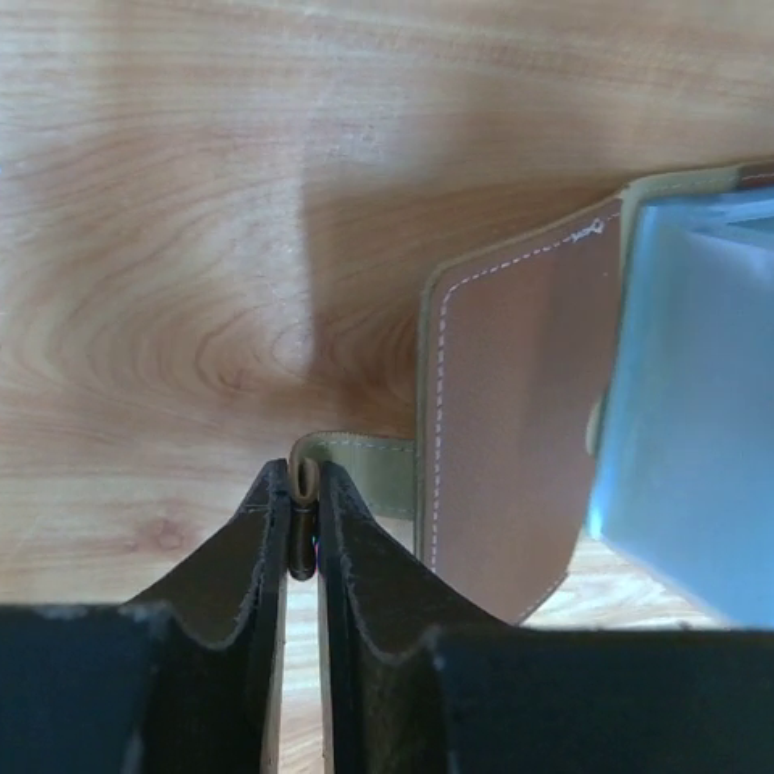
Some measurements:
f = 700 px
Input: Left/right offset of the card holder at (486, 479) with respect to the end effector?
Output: right: 3.8 cm
